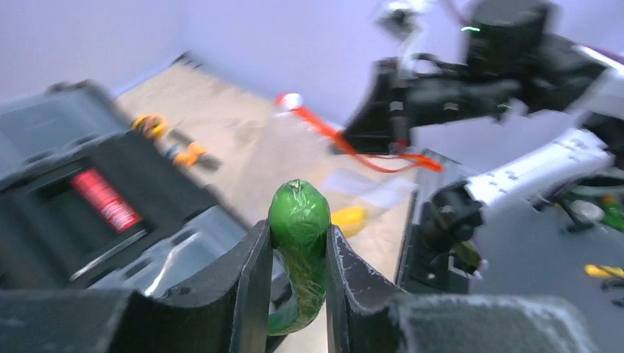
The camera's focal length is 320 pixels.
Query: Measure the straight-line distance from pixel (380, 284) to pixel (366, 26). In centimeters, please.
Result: My estimate is 72 centimeters.
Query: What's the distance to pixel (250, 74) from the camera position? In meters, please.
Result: About 0.88 meters.
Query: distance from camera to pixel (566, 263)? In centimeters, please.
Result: 68 centimeters from the camera.
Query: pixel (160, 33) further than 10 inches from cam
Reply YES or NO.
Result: YES
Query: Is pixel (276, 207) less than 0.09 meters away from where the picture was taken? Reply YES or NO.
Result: NO
